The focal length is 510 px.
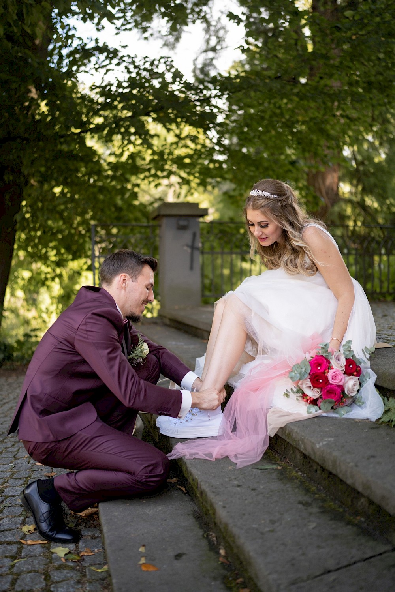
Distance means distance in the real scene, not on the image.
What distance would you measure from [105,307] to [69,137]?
557 cm

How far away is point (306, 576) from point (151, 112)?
713cm

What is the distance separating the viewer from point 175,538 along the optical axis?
2.20 meters

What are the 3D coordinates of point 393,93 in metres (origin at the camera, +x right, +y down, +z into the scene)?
(3.08, -3.19, 7.96)

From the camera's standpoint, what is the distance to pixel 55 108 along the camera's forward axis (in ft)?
22.8

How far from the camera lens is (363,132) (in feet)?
30.6

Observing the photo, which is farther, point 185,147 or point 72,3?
point 185,147

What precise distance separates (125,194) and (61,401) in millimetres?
6930

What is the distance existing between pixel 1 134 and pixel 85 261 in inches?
126

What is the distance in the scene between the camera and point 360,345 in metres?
3.09

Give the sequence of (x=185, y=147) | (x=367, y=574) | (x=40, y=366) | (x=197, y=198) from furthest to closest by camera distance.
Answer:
(x=197, y=198)
(x=185, y=147)
(x=40, y=366)
(x=367, y=574)

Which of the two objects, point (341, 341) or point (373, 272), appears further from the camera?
point (373, 272)

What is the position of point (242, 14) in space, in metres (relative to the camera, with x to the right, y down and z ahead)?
(0.65, -4.05, 7.28)

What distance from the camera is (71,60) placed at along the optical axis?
6.87 m

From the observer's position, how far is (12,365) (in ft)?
26.5

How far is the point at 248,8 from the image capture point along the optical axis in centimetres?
727

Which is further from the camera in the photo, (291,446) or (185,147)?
(185,147)

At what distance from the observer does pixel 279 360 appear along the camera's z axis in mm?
3074

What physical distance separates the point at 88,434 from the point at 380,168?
36.8 ft

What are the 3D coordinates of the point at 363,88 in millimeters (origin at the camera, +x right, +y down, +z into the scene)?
(2608, -3266, 7945)

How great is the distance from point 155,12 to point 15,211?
373cm

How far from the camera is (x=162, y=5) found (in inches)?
276

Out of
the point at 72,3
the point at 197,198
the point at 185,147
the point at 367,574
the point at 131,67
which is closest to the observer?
the point at 367,574
